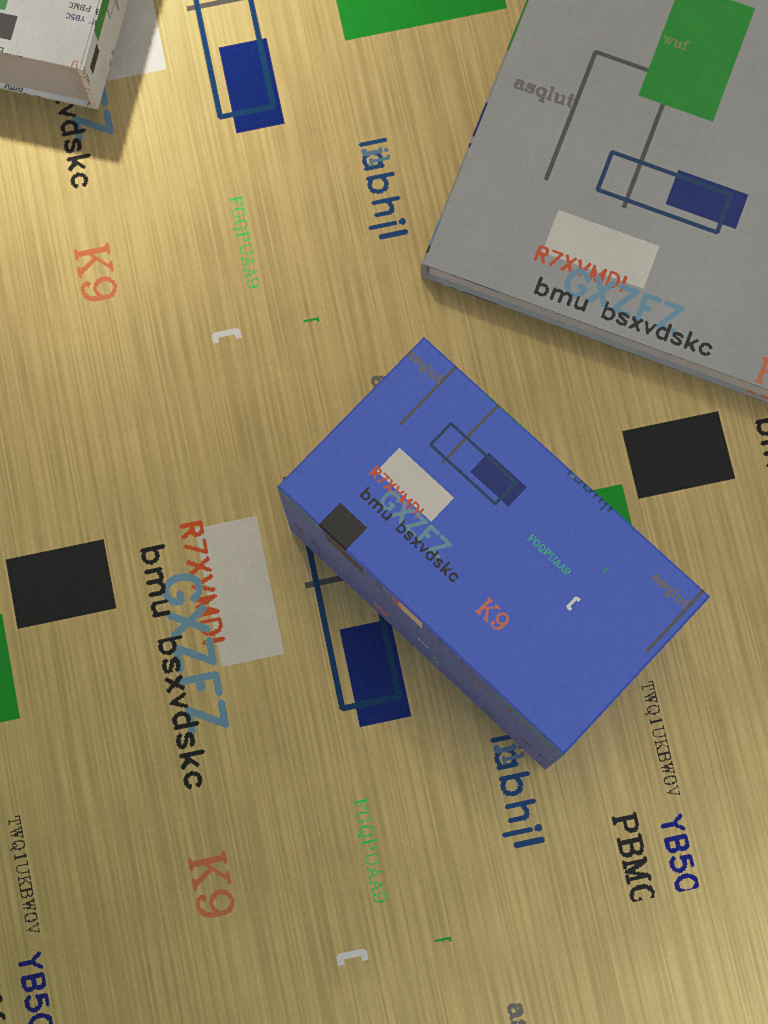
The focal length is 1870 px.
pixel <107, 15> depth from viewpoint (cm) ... 68.8
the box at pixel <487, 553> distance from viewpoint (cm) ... 59.2
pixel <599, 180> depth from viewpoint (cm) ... 68.1
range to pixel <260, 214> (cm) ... 69.6
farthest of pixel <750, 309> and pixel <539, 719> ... pixel <750, 309>
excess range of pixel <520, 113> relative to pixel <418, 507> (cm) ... 9.1
